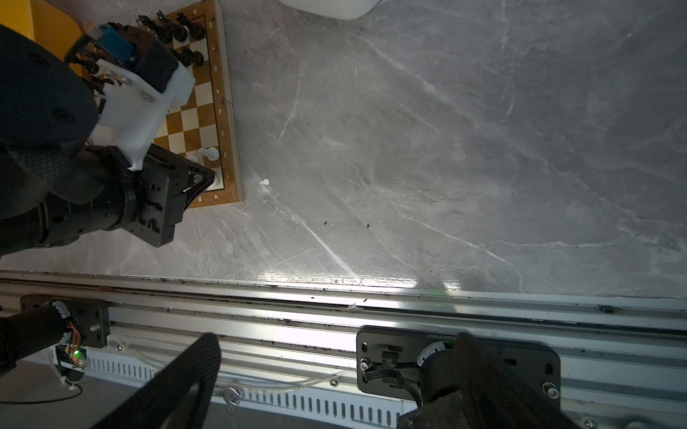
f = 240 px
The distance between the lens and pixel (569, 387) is 239 mm.
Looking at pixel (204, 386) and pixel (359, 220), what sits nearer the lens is pixel (204, 386).
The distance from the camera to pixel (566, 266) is 234 mm.
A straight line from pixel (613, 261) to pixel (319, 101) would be 331 mm long.
